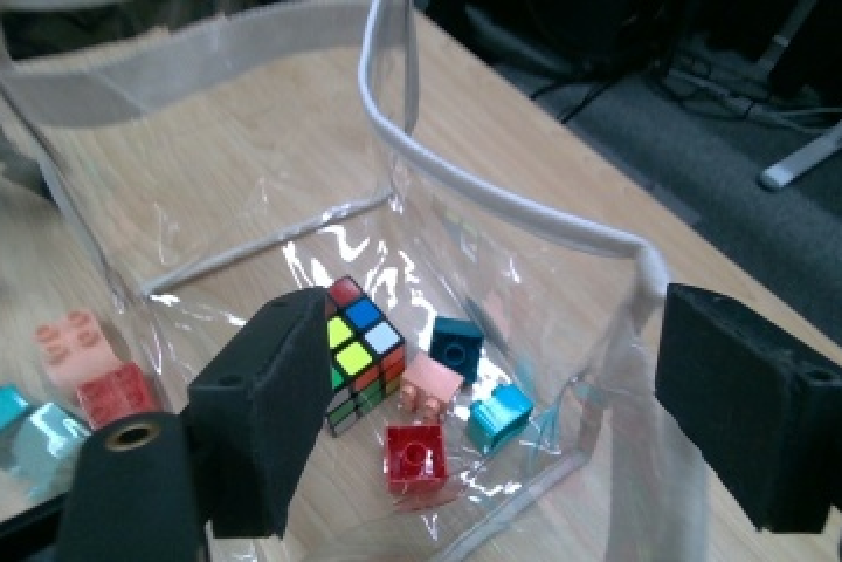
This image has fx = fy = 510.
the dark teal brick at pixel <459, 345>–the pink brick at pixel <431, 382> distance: 3 cm
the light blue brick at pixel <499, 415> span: 4 cm
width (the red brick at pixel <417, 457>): 3 cm
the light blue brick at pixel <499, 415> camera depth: 28 cm
